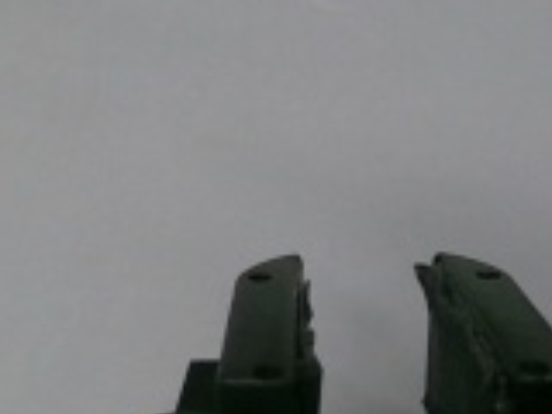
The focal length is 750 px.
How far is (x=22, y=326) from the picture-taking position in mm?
146

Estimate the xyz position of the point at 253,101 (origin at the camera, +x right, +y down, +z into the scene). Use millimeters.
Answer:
(-5, -23, 171)

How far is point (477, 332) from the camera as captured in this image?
0.078 m

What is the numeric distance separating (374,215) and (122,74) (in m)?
0.073

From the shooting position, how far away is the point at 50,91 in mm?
183

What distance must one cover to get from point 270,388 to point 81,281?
8.8 cm

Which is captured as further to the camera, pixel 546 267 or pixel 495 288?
pixel 546 267

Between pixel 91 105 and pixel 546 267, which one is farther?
pixel 91 105

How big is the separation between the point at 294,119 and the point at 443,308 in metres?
0.086

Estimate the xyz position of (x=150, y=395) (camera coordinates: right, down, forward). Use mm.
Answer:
(-22, 34, 134)

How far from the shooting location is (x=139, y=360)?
138 millimetres

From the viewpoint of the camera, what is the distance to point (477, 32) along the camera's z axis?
0.566ft

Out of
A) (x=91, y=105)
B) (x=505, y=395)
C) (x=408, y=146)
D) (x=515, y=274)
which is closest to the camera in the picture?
(x=505, y=395)

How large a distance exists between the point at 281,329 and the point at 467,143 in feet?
0.286

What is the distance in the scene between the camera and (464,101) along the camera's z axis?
16.2 centimetres

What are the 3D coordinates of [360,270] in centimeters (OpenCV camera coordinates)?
(1.6, 1.2, 14.1)

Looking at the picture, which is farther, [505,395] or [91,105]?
[91,105]

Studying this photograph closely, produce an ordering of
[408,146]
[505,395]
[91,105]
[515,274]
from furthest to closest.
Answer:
1. [91,105]
2. [408,146]
3. [515,274]
4. [505,395]

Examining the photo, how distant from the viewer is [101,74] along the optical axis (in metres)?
0.184

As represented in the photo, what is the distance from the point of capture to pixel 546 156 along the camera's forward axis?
150 mm

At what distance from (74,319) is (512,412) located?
0.098 meters

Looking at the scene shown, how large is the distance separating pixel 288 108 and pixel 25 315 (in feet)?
0.231

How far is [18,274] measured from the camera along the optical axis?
0.505 feet
